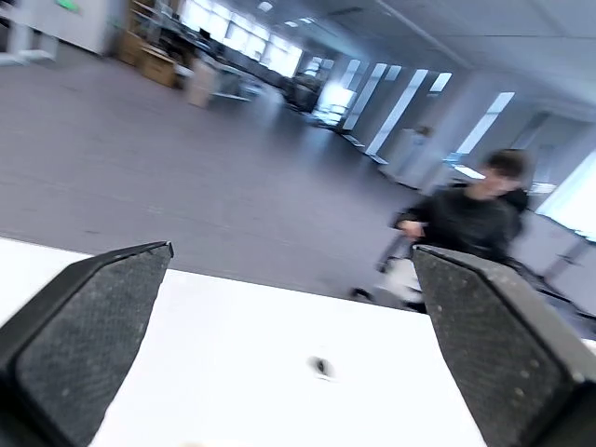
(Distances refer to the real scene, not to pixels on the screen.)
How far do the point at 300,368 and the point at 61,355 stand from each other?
386 mm

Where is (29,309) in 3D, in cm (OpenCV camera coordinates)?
(-6.1, 1.6, 6.3)

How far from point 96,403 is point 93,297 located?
1.21 inches

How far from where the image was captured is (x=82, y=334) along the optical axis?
68mm

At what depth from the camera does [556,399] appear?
70mm

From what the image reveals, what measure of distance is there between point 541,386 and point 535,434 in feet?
0.045

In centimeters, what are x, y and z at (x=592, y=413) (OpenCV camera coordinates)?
(7.3, 4.3, 6.7)

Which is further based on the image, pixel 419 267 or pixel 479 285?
pixel 419 267

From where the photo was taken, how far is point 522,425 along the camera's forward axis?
2.98 inches

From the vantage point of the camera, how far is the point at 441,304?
85 mm

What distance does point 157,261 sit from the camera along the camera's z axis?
0.100 m

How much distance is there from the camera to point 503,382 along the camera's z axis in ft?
0.246

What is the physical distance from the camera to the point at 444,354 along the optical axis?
0.085m

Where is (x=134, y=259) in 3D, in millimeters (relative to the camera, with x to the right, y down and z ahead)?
(-48, 6, 83)

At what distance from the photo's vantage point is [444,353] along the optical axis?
8.5cm

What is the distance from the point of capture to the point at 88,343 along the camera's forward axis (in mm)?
70

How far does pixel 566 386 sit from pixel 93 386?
118 mm

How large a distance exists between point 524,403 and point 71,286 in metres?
0.116

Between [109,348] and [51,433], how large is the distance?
23 millimetres
